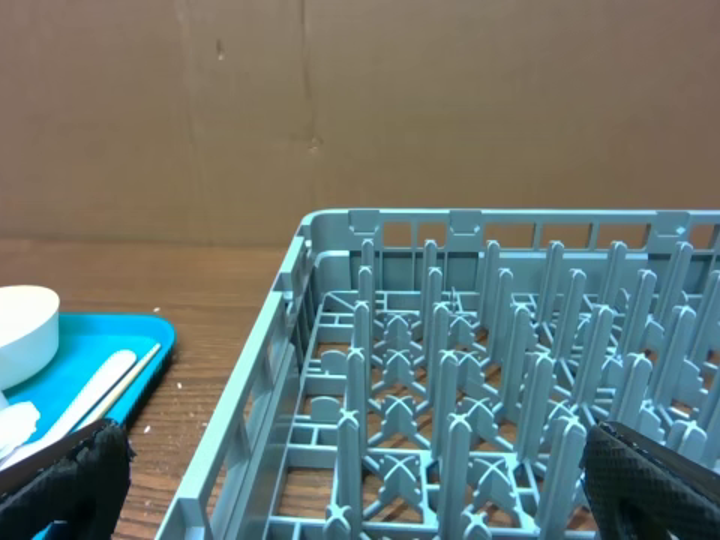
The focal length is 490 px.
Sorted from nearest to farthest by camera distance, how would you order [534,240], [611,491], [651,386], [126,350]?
[611,491], [651,386], [126,350], [534,240]

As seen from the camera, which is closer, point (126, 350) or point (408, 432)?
point (408, 432)

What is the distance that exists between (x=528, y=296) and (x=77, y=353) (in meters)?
0.417

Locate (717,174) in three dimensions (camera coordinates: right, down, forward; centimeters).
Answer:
(39.9, -10.6, 54.1)

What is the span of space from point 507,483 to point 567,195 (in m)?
0.401

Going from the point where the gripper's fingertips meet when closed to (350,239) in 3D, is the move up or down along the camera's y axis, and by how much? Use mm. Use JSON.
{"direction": "up", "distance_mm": 64}

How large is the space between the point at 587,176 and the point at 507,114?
4.67 inches

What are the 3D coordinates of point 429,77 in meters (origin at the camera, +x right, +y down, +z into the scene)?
(0.077, -0.212, 0.535)

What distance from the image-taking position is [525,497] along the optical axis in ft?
0.903

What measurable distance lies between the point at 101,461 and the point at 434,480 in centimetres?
23.5

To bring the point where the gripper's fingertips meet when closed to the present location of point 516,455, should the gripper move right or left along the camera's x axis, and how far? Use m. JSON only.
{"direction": "right", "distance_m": 0.098}

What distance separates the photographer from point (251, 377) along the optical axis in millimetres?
242

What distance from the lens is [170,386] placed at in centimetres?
39.4

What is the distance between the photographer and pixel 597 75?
51.2 cm

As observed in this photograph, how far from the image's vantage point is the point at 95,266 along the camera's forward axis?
61.0cm

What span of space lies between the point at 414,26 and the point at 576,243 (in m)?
0.285

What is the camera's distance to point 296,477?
30.4 centimetres

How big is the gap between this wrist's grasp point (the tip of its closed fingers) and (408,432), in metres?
0.242

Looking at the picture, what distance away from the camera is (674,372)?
34.1 centimetres

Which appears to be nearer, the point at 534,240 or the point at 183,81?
the point at 534,240

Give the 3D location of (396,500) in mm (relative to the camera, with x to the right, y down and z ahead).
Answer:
(21, 133, 280)

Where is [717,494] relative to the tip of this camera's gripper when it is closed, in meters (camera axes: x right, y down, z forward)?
(0.048, -0.005, -0.031)

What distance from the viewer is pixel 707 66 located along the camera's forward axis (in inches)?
19.53

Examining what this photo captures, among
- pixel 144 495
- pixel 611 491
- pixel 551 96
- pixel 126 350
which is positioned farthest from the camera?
pixel 551 96

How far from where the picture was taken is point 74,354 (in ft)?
1.389

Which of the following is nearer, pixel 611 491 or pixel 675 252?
pixel 611 491

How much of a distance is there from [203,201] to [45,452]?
23.41 inches
